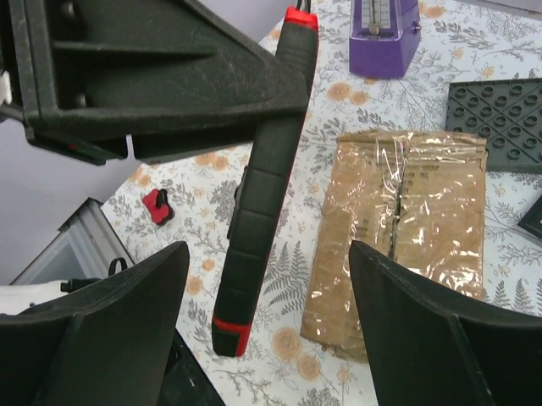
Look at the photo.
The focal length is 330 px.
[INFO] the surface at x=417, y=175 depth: 236mm.
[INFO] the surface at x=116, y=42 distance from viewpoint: 108mm.
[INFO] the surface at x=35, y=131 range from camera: 105mm.
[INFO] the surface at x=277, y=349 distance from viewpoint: 437mm.
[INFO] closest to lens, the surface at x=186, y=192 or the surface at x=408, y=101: The surface at x=408, y=101.
